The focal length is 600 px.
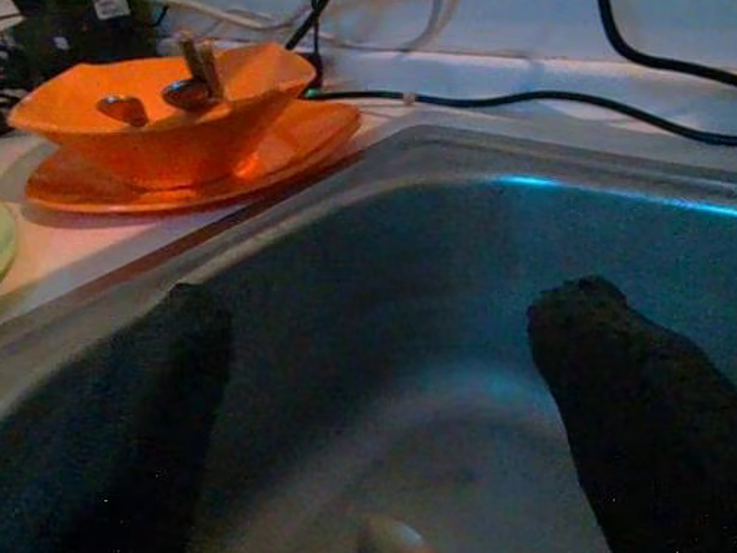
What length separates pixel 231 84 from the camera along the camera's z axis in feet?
1.398

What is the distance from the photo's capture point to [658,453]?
0.070 m

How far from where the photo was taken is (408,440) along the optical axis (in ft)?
1.281

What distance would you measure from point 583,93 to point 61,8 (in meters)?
0.533

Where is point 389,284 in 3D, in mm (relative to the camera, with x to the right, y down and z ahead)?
(12, 5, 369)

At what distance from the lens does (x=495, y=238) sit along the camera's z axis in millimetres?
364

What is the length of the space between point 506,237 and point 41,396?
261 millimetres

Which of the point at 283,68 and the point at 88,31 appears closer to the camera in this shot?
the point at 283,68

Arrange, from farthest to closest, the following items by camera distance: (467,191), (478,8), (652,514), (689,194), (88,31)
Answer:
1. (88,31)
2. (478,8)
3. (467,191)
4. (689,194)
5. (652,514)

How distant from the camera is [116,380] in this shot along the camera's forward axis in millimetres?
68

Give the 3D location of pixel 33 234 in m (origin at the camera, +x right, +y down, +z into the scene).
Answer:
(-0.188, -0.023, 0.321)

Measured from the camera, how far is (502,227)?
0.361 metres

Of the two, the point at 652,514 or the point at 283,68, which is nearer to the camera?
the point at 652,514

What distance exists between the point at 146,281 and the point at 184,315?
8.10 inches

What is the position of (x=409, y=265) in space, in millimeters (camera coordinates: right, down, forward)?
(25, -7, 369)

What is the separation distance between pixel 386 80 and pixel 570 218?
225mm

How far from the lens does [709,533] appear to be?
64 mm

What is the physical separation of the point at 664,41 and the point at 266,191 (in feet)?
0.829

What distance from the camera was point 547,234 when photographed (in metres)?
0.351

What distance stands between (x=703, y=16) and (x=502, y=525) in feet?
1.017

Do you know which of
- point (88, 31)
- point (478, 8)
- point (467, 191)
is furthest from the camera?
point (88, 31)

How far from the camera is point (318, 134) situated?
0.384 metres

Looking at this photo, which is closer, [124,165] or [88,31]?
[124,165]
